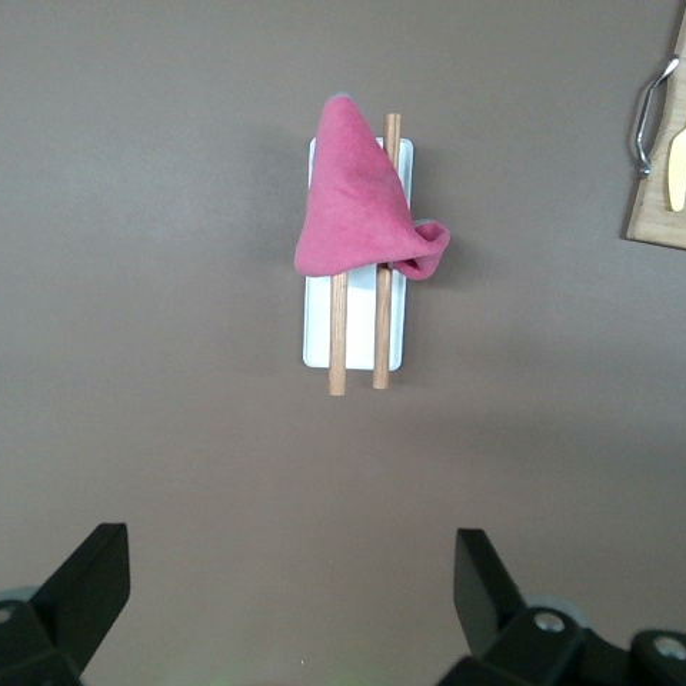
Input: can u tell if the white tray located at 360,293 is left or right of gripper
Output: right
Input: How far away along the pointing direction is the white tray located at 360,293 from the gripper fingertips?
Output: approximately 17.0 inches
Input: How far is the deep pink-red cloth located at 360,225 displaced sideways from the gripper fingers?
Output: 1.4 inches to the right
Input: How much farther forward along the approach axis is the deep pink-red cloth located at 360,225 than the fingertips?
Output: approximately 11.2 inches
